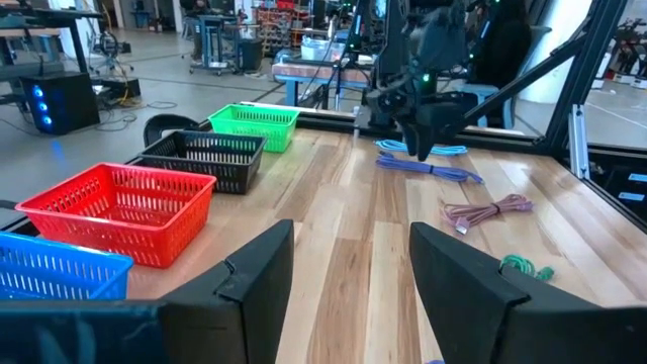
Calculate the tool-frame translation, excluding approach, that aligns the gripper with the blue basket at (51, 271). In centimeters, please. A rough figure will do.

Left 24 cm, down 10 cm

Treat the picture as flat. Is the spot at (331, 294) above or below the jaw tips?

Below

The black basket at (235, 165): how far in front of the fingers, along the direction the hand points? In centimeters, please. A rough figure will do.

32 cm

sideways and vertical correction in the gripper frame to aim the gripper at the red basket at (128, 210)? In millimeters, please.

Left 254 mm, down 111 mm

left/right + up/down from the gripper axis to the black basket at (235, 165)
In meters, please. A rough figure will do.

Left 0.13 m, down 0.07 m

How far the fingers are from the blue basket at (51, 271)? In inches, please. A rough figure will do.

11 in

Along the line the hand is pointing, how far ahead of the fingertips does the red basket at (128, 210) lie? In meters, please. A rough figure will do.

0.27 m

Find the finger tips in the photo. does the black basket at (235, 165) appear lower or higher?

Higher

